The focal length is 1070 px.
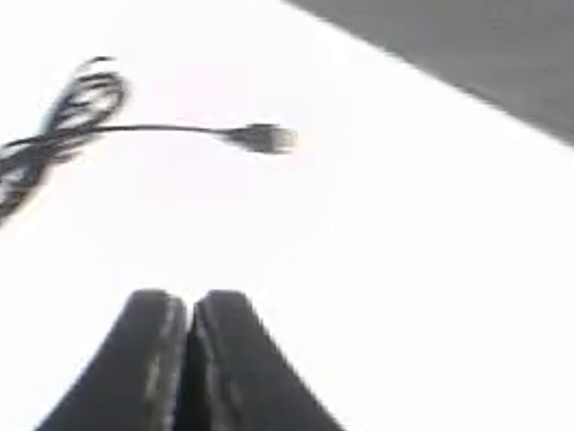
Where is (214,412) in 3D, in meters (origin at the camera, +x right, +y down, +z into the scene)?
(-0.006, 0.016, 0.090)

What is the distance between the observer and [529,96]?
1202mm

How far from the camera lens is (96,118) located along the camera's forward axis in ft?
1.71

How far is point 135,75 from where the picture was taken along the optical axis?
0.54 m

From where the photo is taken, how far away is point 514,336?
515 millimetres

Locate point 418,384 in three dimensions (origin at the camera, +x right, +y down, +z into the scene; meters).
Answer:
(0.058, 0.074, 0.496)

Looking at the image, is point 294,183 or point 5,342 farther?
point 294,183

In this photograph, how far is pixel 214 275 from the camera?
499mm

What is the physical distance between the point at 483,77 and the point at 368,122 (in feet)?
2.16

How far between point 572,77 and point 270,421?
1.10 m

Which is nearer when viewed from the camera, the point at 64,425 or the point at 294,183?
the point at 64,425

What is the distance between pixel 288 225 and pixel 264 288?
3.5 centimetres

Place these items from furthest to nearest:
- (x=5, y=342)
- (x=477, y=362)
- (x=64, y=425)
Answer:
1. (x=477, y=362)
2. (x=5, y=342)
3. (x=64, y=425)

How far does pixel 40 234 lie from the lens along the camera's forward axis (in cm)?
49.0

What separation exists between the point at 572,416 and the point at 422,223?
0.11 meters

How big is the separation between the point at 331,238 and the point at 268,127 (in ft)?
0.21

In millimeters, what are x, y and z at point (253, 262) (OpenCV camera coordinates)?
(-16, 22, 506)

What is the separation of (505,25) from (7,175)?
0.72 metres

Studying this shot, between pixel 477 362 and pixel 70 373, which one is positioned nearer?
pixel 70 373

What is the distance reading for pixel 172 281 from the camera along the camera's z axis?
1.621 feet

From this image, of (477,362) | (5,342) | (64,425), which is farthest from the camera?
(477,362)

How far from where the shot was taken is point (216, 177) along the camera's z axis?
52.1 centimetres

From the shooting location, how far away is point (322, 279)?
1.670ft
